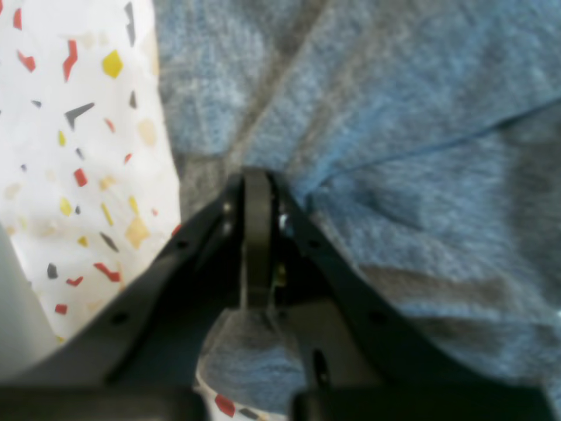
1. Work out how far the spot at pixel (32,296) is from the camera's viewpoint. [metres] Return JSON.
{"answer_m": 0.217}
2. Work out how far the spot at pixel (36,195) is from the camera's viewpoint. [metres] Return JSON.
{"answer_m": 0.179}
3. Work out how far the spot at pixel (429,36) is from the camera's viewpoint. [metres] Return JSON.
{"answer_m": 0.092}
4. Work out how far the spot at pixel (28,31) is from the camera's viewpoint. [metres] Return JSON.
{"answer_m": 0.151}
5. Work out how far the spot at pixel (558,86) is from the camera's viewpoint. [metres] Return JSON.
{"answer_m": 0.087}
